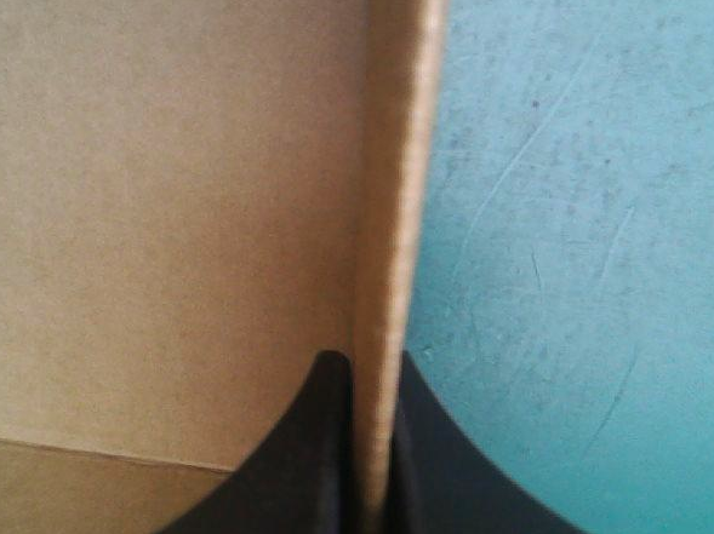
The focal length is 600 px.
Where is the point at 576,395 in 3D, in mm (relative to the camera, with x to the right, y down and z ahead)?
(77, 45, 214)

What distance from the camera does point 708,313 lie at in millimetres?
209

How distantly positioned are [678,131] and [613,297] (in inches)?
2.34

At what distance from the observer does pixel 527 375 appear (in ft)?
0.698

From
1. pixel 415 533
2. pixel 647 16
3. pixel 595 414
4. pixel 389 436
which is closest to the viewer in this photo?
pixel 415 533

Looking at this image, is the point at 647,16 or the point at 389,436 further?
the point at 647,16

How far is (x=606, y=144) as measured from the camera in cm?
20.1

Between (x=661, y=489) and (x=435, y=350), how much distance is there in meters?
0.095

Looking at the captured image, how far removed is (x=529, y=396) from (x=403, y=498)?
0.153 m

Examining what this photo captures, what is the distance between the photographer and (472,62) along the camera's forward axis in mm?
197

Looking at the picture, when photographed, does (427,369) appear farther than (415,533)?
Yes

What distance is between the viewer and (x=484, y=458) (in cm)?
8.2

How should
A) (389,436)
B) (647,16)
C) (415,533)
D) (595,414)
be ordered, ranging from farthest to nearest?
(595,414), (647,16), (389,436), (415,533)

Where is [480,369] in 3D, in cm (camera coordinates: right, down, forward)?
(4.3, 3.6, 21.2)

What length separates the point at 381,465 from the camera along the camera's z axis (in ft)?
0.295

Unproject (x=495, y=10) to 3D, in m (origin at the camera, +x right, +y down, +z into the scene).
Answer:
(0.045, -0.085, 0.195)

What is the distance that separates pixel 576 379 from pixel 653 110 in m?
0.095

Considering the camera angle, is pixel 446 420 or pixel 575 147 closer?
pixel 446 420

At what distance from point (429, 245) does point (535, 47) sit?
0.243 ft

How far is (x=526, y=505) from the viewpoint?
0.071 meters

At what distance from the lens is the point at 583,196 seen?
0.203 metres

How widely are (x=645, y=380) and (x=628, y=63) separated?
0.356 ft

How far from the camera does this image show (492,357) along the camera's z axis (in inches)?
8.34
